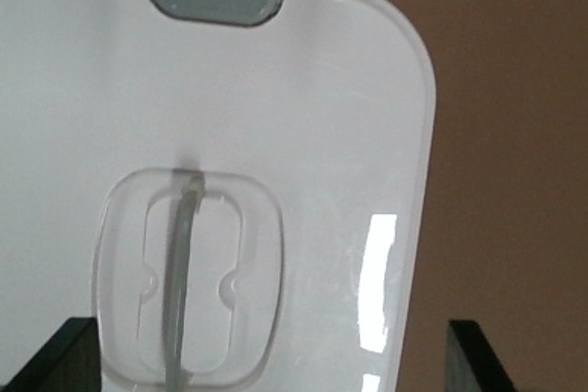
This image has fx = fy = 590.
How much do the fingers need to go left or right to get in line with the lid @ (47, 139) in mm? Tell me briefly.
Probably 118 millimeters to the left.
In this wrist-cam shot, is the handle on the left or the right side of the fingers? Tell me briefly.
I'm going with left.
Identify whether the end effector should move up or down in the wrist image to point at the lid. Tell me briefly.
Up, in the image.
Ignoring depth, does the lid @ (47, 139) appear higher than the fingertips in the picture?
Yes.
